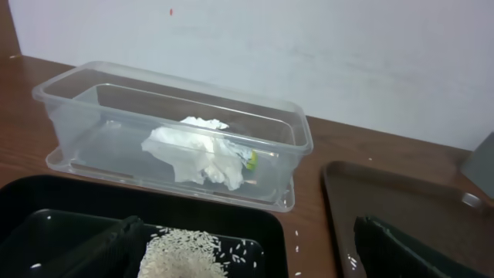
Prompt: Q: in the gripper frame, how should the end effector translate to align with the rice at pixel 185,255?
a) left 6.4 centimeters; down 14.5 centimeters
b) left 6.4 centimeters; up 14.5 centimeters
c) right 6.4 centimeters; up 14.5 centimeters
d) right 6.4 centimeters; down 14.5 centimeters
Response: a

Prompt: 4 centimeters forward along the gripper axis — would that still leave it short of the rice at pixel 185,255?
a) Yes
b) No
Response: a

